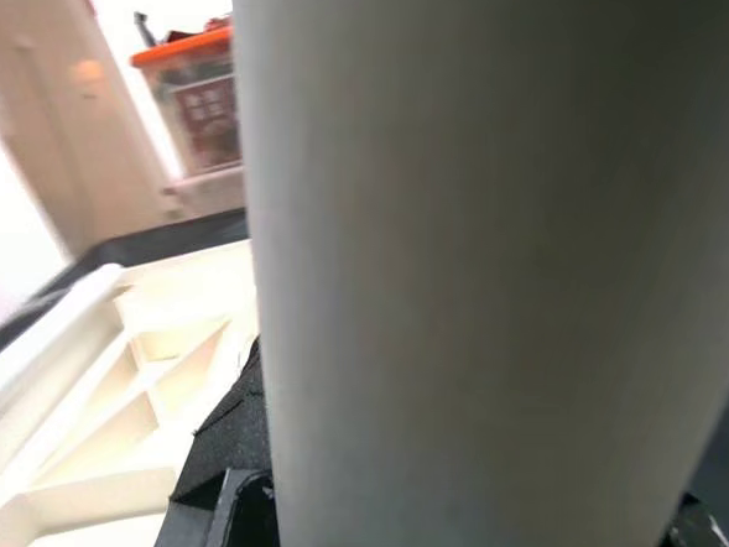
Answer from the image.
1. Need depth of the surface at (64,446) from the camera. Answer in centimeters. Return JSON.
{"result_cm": 30.4}
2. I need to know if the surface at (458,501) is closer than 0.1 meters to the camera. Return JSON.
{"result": true}
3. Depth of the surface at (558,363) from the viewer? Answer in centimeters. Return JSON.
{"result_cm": 4.6}
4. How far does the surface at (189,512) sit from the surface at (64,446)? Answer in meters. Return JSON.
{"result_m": 0.298}
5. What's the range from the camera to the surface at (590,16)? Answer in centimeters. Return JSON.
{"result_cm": 3.7}
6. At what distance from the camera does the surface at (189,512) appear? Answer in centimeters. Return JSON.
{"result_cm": 6.3}
